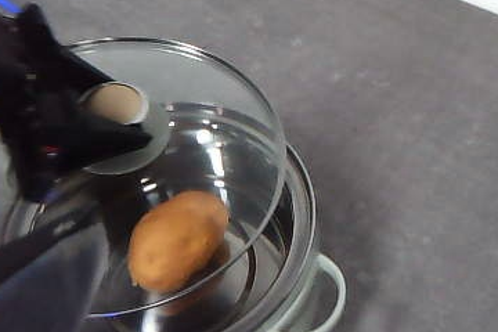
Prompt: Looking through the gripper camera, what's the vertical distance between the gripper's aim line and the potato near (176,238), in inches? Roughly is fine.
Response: 8 inches down

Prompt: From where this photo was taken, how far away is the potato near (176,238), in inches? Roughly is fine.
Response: 20 inches

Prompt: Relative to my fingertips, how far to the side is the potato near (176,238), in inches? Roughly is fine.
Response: 5 inches left

